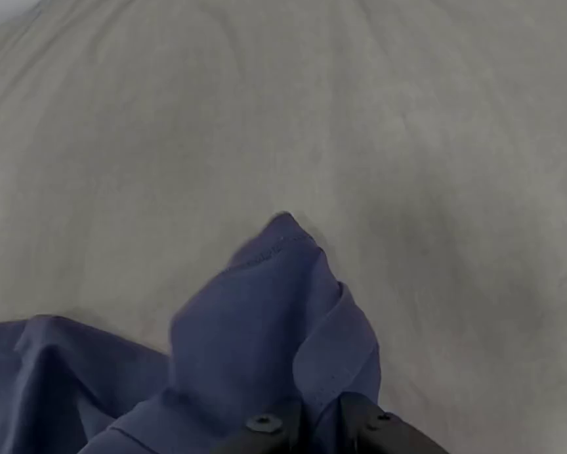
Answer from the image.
From where the picture was taken, pixel x=157, y=68 is about 0.27 m away.
Pixel x=125, y=163 appears at a camera distance of 0.22 m.
The segment joining pixel x=125, y=163 and pixel x=157, y=68 has a length of 0.10 m.
Pixel x=467, y=188 appears at a camera distance of 0.15 m.
In this image, the depth of pixel x=419, y=89 is roughly 0.19 m.
The depth of pixel x=407, y=439 is 0.07 m.
The picture puts pixel x=34, y=150 at a depth of 0.26 m.
